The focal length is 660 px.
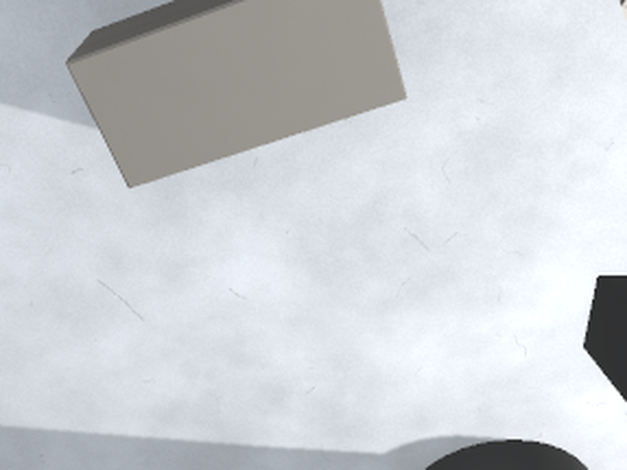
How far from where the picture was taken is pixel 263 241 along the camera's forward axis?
240 mm

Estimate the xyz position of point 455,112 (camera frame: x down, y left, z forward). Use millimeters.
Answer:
(-41, -47, 218)

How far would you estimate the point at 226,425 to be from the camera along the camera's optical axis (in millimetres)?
289

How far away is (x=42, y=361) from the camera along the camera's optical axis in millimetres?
264

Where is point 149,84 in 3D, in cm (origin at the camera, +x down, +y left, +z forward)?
(-4.1, 4.4, 17.1)

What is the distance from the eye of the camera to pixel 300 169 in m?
0.226

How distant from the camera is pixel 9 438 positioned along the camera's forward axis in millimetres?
286

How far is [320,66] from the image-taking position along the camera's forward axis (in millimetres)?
172

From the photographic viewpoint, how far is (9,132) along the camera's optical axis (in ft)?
0.689

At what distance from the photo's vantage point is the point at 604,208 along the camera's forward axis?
24.3 cm
